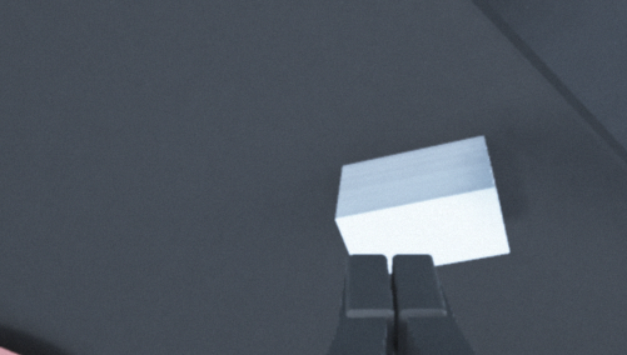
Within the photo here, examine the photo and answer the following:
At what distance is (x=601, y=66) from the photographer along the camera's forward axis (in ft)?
3.947

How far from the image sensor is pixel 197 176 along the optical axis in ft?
0.942

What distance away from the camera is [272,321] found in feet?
1.116

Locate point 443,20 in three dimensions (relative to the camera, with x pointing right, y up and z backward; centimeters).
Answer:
(4.9, 6.0, -22.8)

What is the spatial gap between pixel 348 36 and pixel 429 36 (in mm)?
31

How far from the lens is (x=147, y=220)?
30.7 centimetres

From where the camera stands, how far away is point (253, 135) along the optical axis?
0.270 metres

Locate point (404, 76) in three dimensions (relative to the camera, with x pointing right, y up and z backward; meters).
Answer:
(0.037, 0.041, -0.244)

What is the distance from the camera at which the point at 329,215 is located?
0.956 feet

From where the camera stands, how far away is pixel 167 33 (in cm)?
24.6

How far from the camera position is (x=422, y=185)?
0.243m
